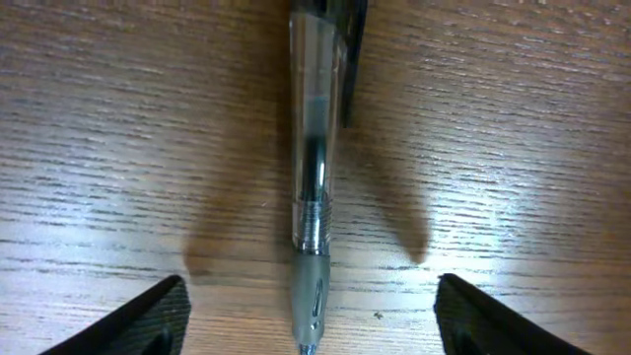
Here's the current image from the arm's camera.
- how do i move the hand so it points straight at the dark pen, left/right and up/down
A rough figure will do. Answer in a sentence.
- That's 0 cm right and 7 cm up.
